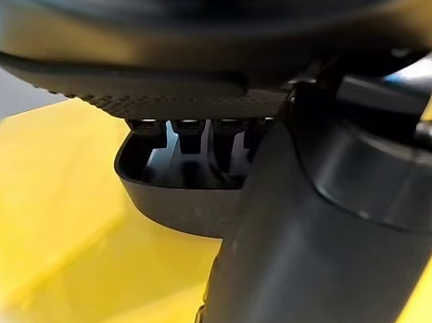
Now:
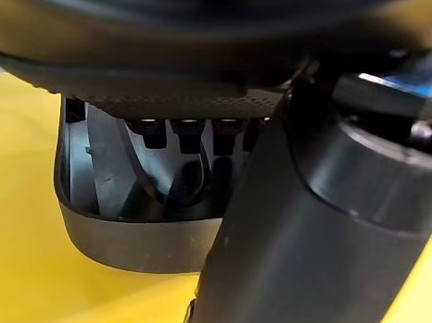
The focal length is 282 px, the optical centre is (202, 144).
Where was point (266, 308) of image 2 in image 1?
moved
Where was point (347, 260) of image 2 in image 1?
moved
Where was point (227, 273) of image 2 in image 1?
on the gripper
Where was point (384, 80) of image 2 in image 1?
moved
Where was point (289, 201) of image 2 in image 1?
on the gripper
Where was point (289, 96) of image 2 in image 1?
on the gripper
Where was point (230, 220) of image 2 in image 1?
on the gripper
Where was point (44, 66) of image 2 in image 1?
on the gripper
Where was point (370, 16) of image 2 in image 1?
on the gripper
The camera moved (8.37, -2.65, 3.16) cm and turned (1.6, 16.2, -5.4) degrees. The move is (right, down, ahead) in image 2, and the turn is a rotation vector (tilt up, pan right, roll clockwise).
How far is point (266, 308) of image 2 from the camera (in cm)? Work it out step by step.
In image 1: it moved, so can't triangulate
Depth: about 6.4 cm
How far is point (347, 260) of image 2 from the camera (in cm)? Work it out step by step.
In image 1: it moved, so can't triangulate
Depth: about 5.3 cm
